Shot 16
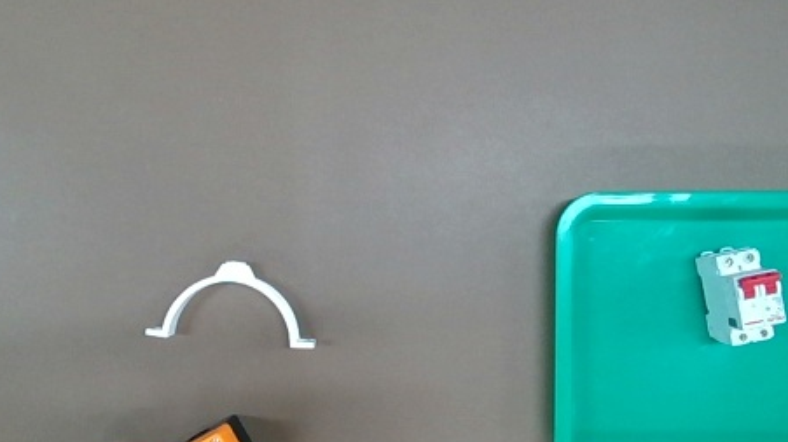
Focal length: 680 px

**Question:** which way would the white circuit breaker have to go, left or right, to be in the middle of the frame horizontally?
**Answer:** left

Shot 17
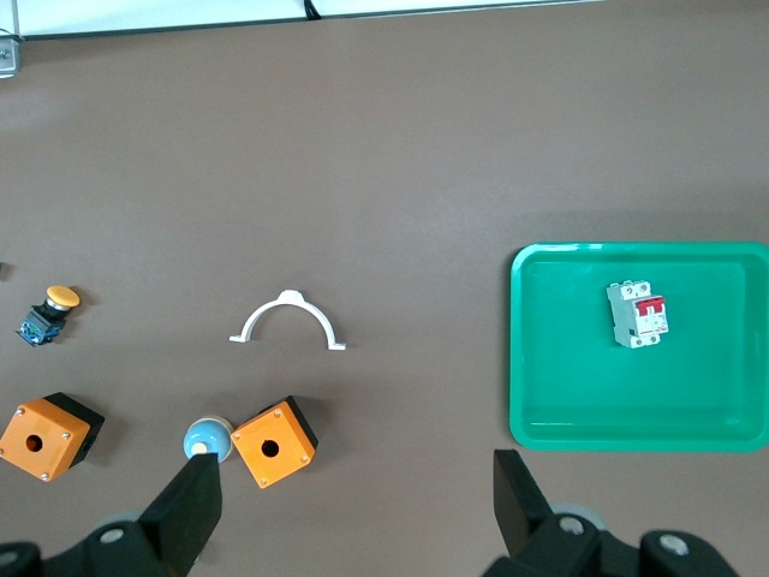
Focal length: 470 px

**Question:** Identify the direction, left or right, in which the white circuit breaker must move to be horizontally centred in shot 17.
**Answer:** left

